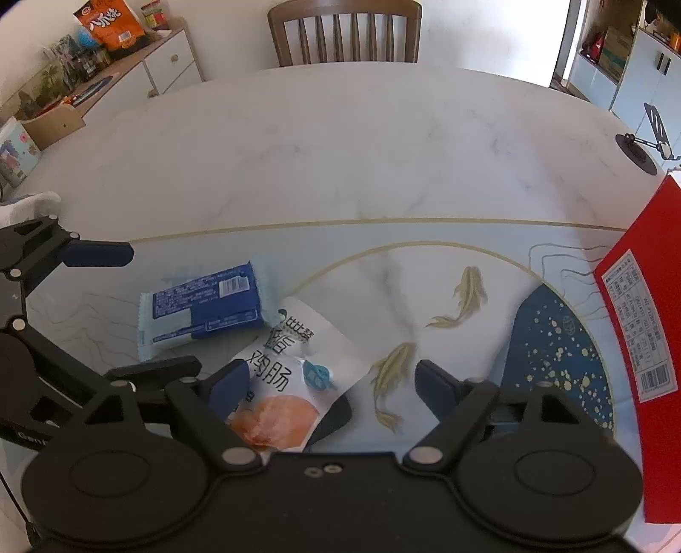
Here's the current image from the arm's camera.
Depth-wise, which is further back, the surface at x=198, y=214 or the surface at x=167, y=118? surface at x=167, y=118
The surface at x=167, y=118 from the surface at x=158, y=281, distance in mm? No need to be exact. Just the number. 196
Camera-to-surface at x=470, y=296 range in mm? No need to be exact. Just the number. 159
